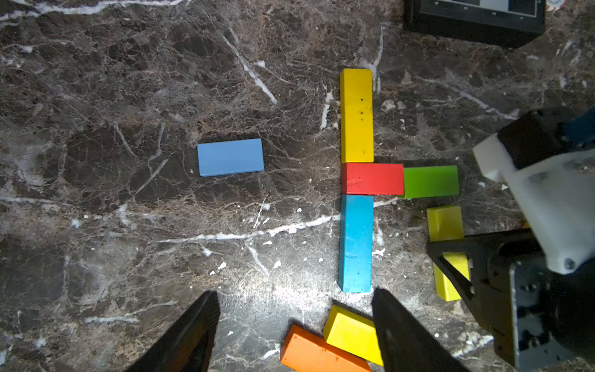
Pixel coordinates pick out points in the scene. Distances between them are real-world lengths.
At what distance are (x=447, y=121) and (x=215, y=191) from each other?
0.264 metres

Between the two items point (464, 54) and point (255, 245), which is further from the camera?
point (464, 54)

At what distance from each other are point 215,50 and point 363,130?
0.558ft

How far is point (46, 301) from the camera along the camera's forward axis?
0.633 feet

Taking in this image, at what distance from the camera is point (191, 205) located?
0.683 feet

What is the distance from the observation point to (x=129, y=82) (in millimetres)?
206

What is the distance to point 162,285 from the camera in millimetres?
203

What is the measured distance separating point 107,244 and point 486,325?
0.320 meters

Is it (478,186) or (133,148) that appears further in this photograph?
(478,186)

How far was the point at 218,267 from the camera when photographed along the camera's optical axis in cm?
20.8

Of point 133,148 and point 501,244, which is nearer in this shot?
point 501,244

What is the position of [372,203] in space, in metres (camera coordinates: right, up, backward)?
(0.079, -0.021, -0.208)

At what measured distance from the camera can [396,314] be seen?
0.249 feet

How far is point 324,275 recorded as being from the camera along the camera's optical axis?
0.218 metres

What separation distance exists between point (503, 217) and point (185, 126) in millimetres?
360

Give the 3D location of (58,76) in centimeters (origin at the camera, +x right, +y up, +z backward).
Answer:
(-22.6, 9.4, -20.1)

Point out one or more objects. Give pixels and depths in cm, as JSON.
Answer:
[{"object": "long yellow glossy bar", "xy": [356, 116], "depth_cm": 21.0}, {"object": "flat pale-blue block", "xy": [231, 157], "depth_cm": 19.9}, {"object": "short red block", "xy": [373, 178], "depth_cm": 20.9}, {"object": "long sky-blue bar", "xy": [356, 243], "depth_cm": 20.6}, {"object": "short green block", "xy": [431, 181], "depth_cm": 21.4}]

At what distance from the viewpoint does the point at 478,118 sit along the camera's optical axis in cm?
23.8
